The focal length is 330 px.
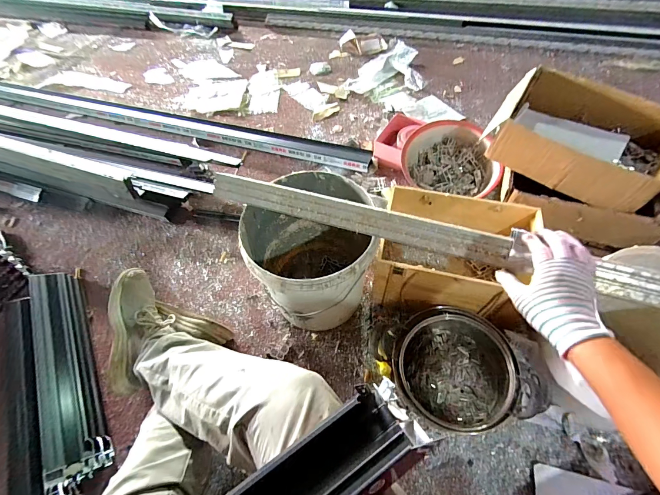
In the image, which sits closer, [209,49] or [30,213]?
[30,213]

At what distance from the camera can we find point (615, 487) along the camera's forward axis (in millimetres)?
648

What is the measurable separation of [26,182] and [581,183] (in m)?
1.77

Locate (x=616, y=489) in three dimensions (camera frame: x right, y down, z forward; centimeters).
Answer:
(56.0, 47.3, 64.4)

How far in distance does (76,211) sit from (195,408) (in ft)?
3.29

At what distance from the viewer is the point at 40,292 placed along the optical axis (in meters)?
0.89

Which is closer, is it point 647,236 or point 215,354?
point 215,354

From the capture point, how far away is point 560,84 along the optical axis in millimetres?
935

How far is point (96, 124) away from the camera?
4.786 ft

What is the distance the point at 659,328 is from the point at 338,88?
1.46 metres

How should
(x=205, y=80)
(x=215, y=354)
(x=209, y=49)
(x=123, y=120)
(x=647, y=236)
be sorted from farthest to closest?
(x=209, y=49)
(x=205, y=80)
(x=123, y=120)
(x=647, y=236)
(x=215, y=354)

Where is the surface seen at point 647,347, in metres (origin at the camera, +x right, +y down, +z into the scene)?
(0.751, 0.237, 0.778)

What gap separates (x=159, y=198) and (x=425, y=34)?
167.9 centimetres

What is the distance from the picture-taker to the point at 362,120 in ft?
4.74

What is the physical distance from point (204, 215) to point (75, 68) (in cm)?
155.8

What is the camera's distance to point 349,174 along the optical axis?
4.069 ft

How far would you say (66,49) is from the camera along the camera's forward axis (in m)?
2.05

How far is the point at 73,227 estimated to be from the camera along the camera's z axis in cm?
116.0

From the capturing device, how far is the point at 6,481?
68.6cm

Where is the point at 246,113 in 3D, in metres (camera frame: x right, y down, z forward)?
(-0.390, -0.622, 1.532)

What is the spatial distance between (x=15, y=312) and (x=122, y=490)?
0.69 meters

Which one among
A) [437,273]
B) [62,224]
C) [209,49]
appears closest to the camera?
[437,273]
